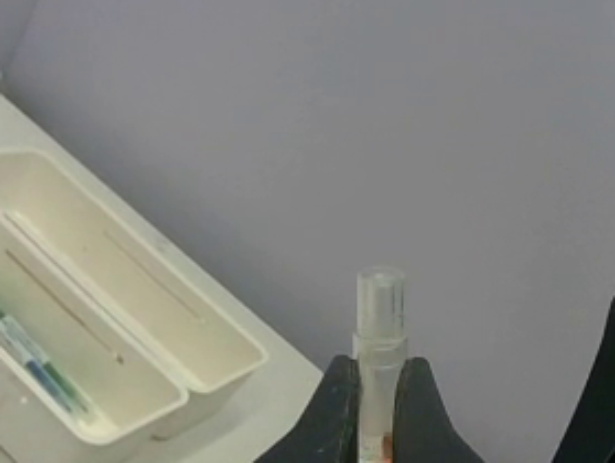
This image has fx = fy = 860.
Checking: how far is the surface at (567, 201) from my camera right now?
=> approximately 72 cm
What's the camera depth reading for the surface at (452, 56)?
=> approximately 75 cm
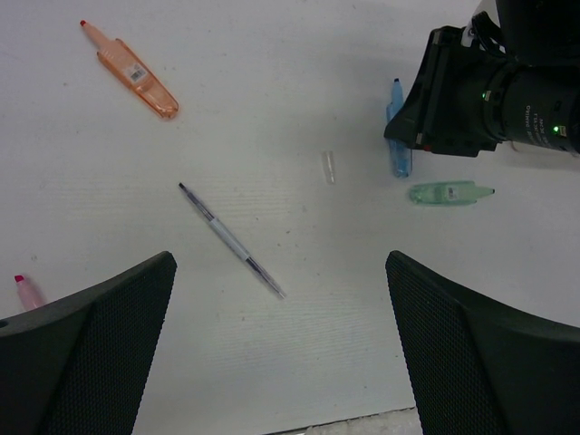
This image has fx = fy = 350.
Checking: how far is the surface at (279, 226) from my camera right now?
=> approximately 35 cm
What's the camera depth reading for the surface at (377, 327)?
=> approximately 36 cm
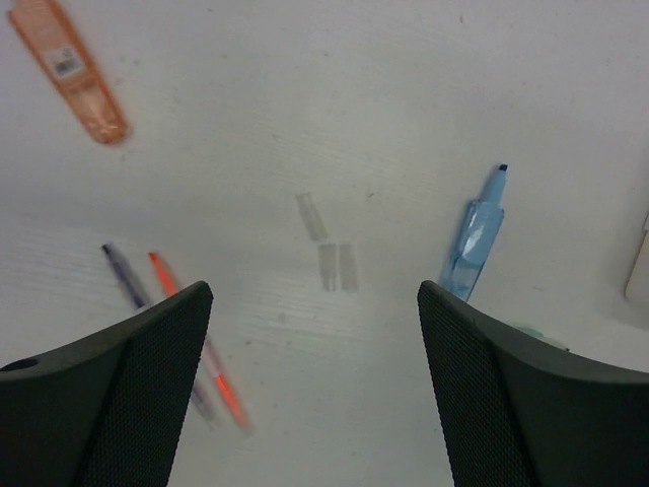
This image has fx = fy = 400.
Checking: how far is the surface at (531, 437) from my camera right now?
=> approximately 7 cm
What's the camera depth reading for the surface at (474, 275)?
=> approximately 29 cm
